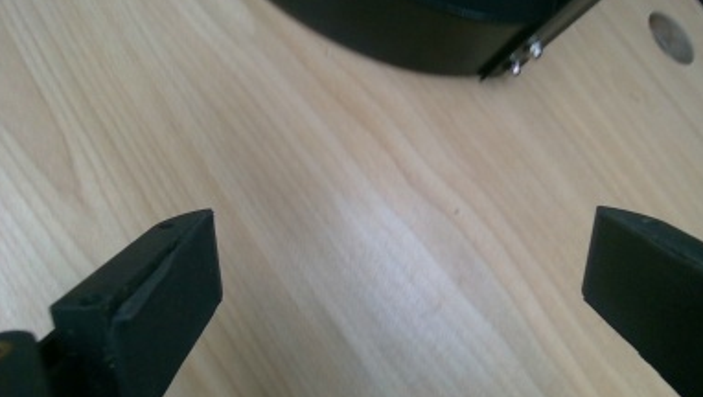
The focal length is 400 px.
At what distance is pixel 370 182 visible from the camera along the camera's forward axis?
166 millimetres

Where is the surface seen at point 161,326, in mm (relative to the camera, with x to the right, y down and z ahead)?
(-31, 21, 66)

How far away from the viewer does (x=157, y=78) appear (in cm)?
14.8

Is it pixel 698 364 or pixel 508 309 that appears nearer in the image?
pixel 698 364

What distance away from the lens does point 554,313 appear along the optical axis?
0.178 meters

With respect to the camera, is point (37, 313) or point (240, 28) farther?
point (240, 28)

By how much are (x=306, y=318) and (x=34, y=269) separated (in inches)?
3.23

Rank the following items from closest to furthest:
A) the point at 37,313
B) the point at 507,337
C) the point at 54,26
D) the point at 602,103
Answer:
1. the point at 37,313
2. the point at 54,26
3. the point at 507,337
4. the point at 602,103

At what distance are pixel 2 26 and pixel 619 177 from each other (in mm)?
289

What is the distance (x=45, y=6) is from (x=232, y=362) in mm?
140

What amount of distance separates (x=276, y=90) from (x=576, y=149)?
0.167 meters

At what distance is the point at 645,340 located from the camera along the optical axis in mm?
74

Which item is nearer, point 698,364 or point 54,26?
point 698,364

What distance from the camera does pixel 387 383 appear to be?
14.2cm

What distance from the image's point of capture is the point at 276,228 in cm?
14.6

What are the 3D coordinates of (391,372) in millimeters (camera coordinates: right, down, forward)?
(14, 63, 144)

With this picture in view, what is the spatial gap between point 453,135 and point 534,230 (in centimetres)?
6.0

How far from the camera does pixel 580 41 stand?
255 millimetres

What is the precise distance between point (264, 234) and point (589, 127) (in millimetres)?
199

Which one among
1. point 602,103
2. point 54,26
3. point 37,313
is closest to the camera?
point 37,313

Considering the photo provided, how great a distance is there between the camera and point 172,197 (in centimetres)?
13.7

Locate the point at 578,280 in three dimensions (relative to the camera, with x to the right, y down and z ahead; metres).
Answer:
(0.110, 0.040, 0.189)

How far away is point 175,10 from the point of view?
160mm
